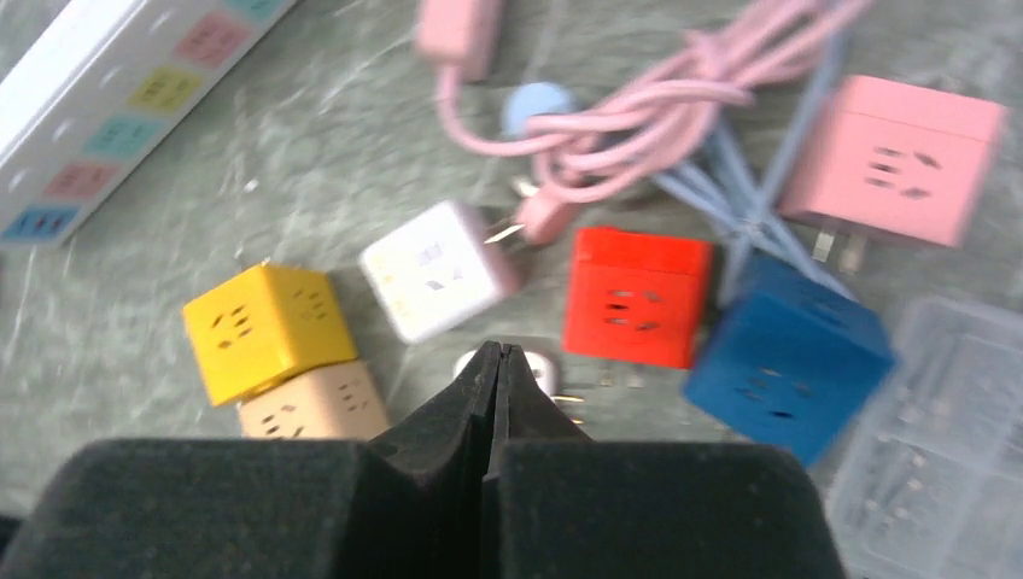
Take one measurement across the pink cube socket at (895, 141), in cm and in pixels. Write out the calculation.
Physical size ≈ 6.1 cm
Edges: (876, 235), (908, 84)
Apparent size = √((908 − 876)² + (235 − 84)²) = 154 px
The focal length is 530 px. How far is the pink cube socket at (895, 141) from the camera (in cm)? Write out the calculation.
Distance = focal length × physical size ÷ apparent size = 530 × 6.1 ÷ 154 = 21.0 cm
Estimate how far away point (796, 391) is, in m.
0.21
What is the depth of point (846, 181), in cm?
21.7
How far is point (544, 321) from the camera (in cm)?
30.6
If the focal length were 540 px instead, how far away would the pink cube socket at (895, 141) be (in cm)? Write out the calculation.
Distance = focal length × physical size ÷ apparent size = 540 × 6.1 ÷ 154 = 21.4 cm
